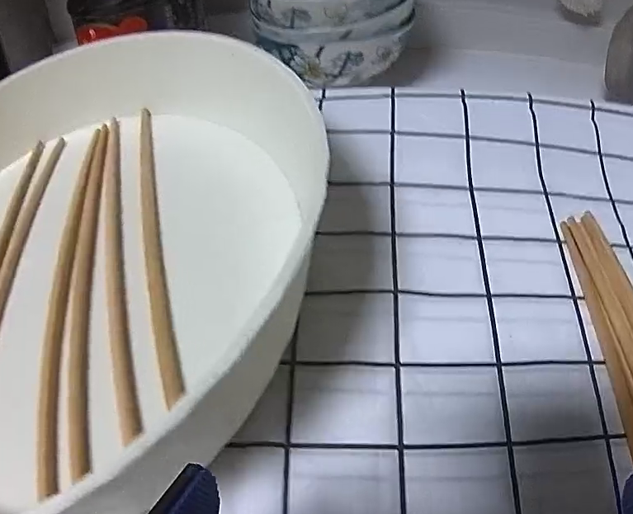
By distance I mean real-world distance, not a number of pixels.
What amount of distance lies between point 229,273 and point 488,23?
1.074ft

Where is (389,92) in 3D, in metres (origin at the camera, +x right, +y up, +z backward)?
(0.046, 0.112, -0.330)

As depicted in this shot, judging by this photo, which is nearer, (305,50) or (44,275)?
(44,275)

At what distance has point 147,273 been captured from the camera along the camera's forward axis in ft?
0.755

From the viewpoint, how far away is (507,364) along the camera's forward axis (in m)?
0.218

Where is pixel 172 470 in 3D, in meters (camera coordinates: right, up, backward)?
(-0.049, -0.066, -0.149)

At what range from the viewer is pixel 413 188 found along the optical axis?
29.3 cm

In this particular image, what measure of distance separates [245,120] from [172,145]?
4.9 cm

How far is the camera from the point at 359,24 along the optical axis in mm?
297

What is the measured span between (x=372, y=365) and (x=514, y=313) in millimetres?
76

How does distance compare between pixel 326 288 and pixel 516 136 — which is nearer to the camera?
pixel 326 288

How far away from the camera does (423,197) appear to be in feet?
0.946

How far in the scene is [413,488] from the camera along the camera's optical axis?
0.185 meters

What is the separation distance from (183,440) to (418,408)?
0.109m

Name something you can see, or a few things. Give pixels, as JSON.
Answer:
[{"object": "bowl", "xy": [290, 239]}]

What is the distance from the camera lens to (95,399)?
7.66 inches

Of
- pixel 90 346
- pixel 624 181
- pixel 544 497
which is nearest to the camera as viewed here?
pixel 544 497

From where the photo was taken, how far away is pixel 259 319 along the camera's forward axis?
14.6 cm
